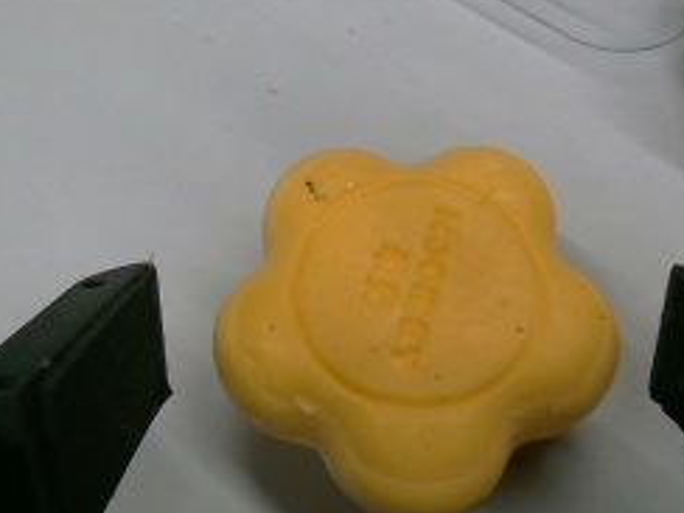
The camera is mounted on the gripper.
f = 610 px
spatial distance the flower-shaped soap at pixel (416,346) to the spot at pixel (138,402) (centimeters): 4.1
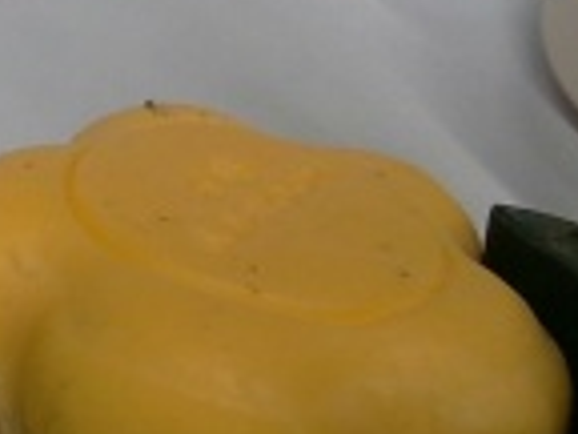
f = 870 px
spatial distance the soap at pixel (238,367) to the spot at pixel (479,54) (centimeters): 11.9
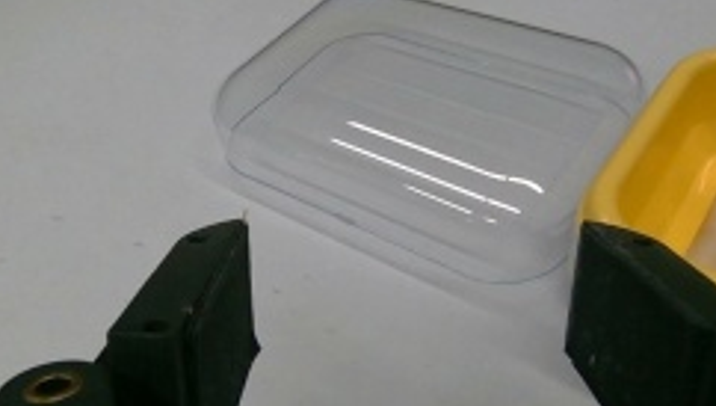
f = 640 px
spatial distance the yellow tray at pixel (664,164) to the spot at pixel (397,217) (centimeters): 7.9
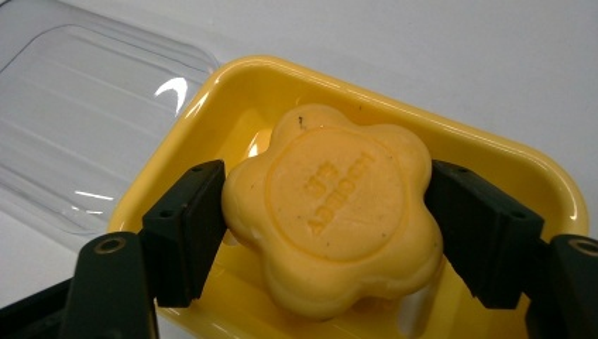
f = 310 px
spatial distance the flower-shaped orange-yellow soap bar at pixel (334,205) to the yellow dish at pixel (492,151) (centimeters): 5.8
